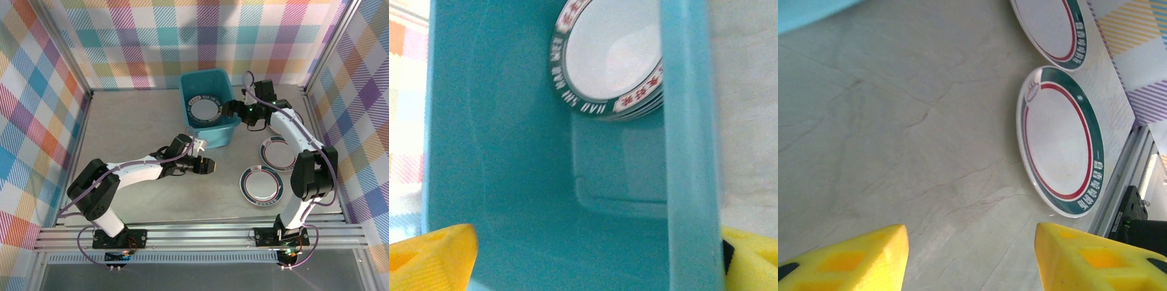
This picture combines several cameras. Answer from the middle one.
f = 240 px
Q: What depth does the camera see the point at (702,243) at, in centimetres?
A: approximately 7.6 centimetres
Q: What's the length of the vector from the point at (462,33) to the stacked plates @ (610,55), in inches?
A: approximately 6.1 inches
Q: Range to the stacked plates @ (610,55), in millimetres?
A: approximately 274 millimetres
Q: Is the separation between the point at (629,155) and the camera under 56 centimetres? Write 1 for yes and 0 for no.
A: 1
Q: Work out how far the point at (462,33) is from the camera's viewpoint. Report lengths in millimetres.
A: approximately 212 millimetres
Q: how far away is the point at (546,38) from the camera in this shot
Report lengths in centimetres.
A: approximately 30.3 centimetres
